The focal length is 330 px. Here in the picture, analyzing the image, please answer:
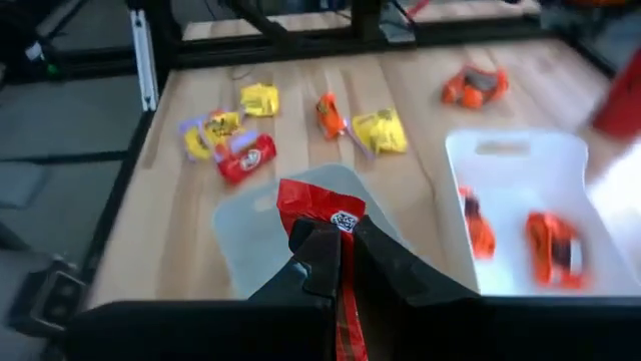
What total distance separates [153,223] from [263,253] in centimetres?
13.8

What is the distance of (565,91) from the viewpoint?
1.649 ft

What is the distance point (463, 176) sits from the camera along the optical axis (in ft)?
1.235

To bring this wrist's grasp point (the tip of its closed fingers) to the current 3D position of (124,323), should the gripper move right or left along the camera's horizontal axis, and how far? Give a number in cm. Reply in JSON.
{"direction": "left", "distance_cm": 3.1}

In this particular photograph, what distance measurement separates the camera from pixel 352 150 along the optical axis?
43.6cm

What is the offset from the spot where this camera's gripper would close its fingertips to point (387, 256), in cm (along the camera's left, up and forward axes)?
(-0.5, 0.0, -3.2)

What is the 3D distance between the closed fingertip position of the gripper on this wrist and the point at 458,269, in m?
0.216

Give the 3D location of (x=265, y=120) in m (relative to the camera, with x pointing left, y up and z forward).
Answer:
(0.078, 0.085, 0.482)

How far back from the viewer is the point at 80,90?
55.4cm

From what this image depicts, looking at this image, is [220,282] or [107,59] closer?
[220,282]

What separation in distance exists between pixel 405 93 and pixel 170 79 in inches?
15.54

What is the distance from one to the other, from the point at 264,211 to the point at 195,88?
1.065 ft

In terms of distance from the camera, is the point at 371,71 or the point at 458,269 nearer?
the point at 458,269

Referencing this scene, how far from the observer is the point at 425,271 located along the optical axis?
0.229ft

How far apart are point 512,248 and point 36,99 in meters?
0.728

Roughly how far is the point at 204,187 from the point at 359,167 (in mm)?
193

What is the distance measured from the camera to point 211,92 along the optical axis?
1.742 ft

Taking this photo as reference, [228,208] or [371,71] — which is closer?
[228,208]

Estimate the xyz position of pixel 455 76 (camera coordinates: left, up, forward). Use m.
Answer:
(-0.213, 0.160, 0.511)

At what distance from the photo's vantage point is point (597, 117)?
1.425 feet

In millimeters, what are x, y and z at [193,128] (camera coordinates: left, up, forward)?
(176, 70, 458)

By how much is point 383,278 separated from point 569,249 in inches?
12.59

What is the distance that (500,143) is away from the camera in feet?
1.138

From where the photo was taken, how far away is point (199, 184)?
407 mm

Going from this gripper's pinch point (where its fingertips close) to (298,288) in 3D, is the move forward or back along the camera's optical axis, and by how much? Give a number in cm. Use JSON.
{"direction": "back", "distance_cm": 4.7}

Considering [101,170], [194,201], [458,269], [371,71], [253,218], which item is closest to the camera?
[458,269]

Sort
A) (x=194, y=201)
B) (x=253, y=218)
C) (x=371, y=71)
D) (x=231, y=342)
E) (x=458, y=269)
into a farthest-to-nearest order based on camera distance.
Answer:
(x=371, y=71) → (x=194, y=201) → (x=253, y=218) → (x=458, y=269) → (x=231, y=342)
